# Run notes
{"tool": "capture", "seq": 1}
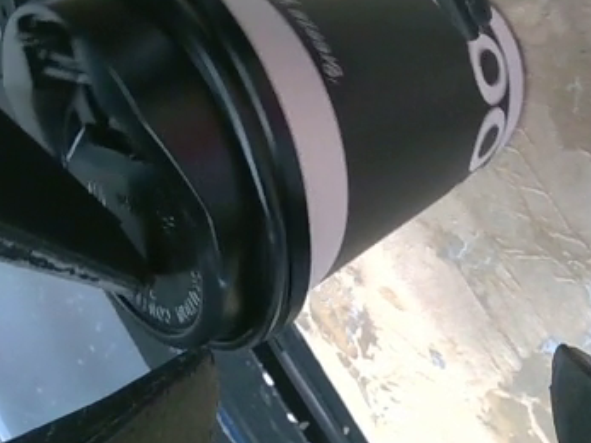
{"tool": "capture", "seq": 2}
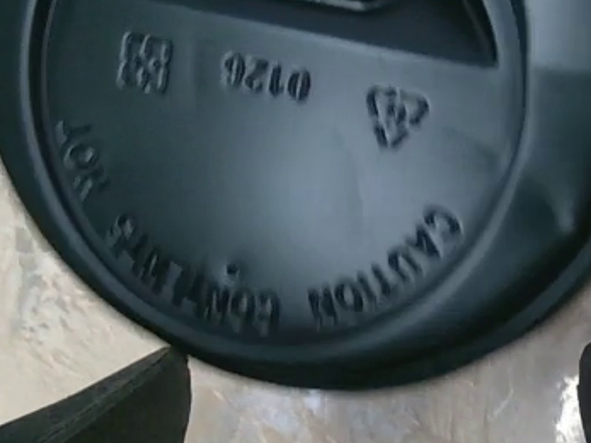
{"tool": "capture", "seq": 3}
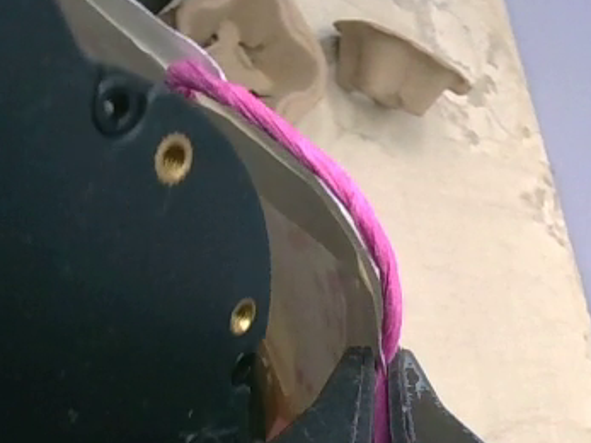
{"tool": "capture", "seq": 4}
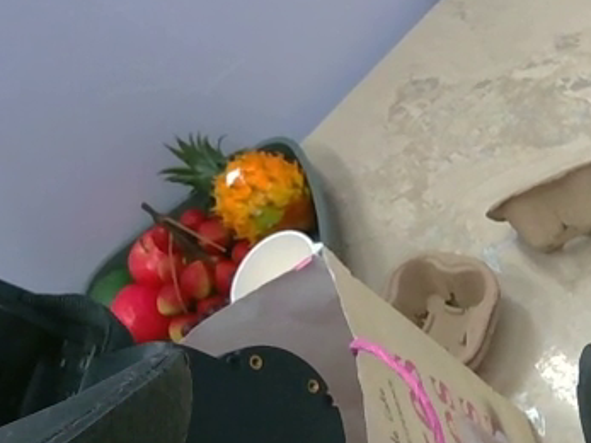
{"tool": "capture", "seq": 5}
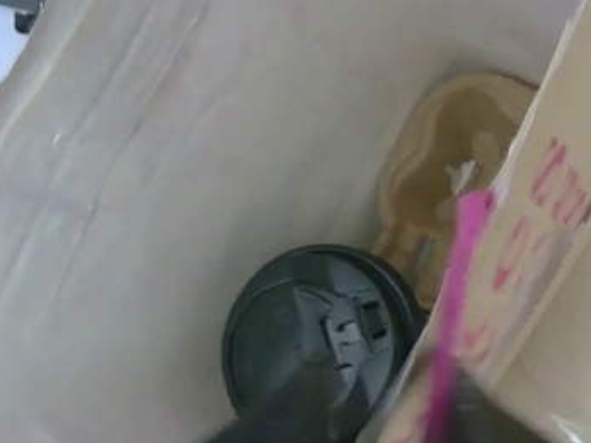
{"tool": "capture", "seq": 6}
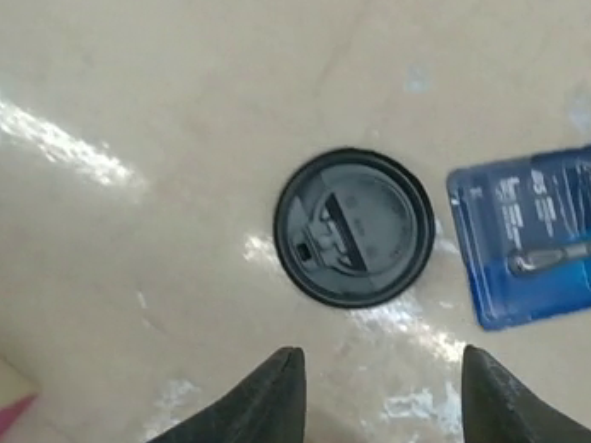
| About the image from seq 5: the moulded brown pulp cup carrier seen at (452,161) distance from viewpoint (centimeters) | 34.5 |
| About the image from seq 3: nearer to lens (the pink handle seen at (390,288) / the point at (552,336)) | pink handle seen at (390,288) |
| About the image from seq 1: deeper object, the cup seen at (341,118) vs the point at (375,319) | point at (375,319) |
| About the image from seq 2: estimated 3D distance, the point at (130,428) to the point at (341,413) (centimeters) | 10.3 |
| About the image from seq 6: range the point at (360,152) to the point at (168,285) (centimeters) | 14.0 |
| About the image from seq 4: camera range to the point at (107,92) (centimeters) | 78.5 |
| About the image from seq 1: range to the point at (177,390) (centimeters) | 12.3 |
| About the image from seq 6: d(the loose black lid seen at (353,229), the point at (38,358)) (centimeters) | 20.0 |
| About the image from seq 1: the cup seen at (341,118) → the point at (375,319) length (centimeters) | 16.2 |
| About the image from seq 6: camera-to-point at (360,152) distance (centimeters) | 38.7 |
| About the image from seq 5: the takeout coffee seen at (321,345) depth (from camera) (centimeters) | 26.8 |
